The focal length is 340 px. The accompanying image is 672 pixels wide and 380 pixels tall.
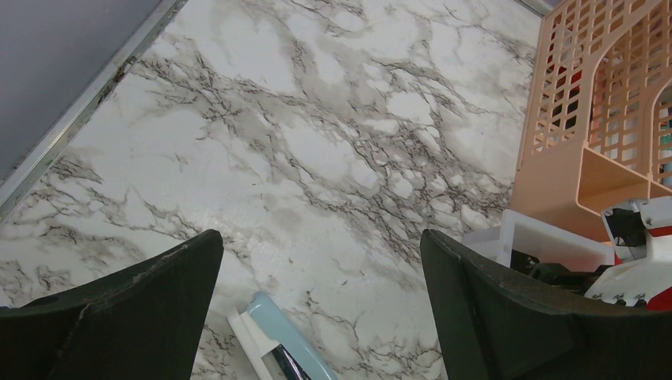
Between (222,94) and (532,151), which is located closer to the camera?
(222,94)

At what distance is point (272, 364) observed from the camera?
0.887 feet

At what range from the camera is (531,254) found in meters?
0.322

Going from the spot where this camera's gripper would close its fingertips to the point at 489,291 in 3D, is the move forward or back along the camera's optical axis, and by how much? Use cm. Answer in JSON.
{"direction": "back", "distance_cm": 6.3}

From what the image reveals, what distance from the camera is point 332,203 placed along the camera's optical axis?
342 millimetres

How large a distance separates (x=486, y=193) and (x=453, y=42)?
7.86 inches

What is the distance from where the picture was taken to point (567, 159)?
336 millimetres

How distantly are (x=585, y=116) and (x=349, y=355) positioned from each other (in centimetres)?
32.6

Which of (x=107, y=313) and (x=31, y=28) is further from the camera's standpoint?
(x=31, y=28)

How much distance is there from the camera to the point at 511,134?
0.422 m

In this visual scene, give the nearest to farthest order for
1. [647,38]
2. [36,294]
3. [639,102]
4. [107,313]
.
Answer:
[107,313] → [36,294] → [639,102] → [647,38]

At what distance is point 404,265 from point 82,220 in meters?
0.291

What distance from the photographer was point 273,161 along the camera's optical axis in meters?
0.338

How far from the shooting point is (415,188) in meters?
0.370

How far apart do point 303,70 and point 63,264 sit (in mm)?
282

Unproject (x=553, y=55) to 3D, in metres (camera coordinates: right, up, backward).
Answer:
(0.277, 0.180, -0.439)

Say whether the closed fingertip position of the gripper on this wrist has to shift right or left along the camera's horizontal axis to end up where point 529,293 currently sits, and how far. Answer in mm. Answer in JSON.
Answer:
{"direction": "right", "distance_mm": 51}

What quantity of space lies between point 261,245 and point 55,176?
0.182 m

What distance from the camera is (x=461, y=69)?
1.404 feet

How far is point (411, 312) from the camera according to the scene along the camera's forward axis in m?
0.335

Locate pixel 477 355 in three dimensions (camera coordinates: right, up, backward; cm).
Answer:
(3.8, -4.4, -9.3)

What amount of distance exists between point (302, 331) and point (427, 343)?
0.124m

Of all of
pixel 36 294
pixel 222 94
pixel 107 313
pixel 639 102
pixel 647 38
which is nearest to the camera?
pixel 107 313

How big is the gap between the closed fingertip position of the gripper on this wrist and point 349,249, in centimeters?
19.0

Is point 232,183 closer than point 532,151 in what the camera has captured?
Yes

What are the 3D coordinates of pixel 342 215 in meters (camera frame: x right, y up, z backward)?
(0.003, -0.021, -0.342)

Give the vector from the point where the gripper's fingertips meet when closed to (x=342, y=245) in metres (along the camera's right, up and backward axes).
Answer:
(0.010, -0.031, -0.185)
